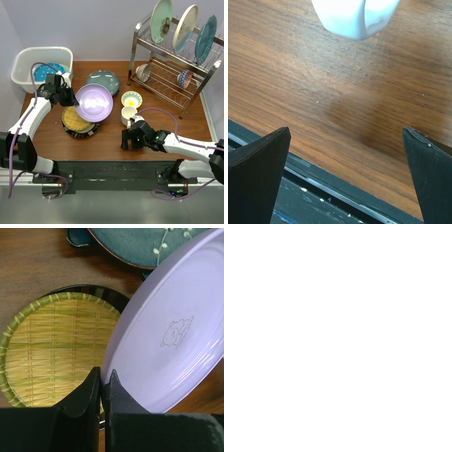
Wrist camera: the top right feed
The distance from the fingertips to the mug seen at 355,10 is 108 millimetres.
